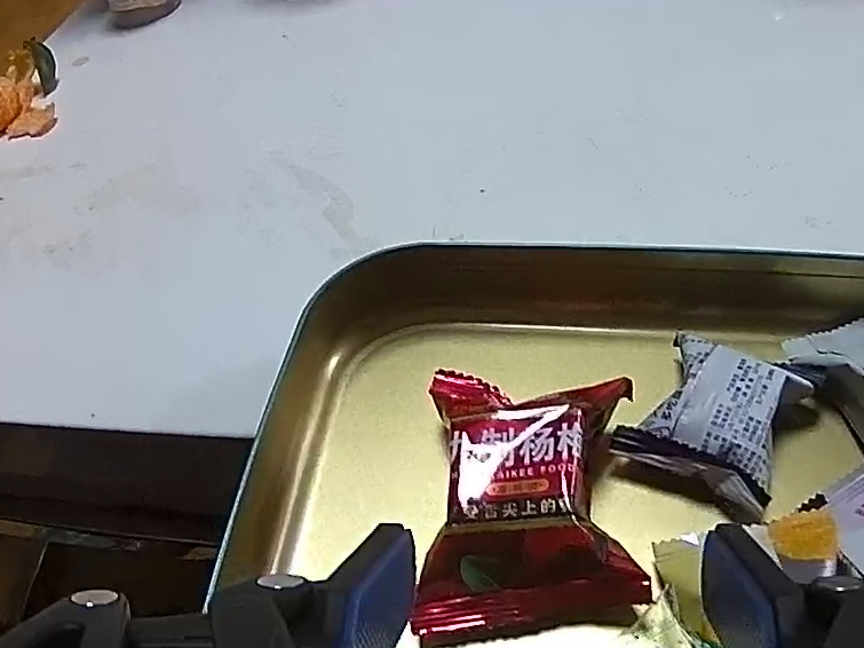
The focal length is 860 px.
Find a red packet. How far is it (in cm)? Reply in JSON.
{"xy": [517, 555], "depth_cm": 21.8}
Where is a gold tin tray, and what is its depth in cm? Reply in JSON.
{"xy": [346, 457], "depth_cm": 26.4}
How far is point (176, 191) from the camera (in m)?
0.380
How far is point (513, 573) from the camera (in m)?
0.220
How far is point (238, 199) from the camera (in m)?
0.371
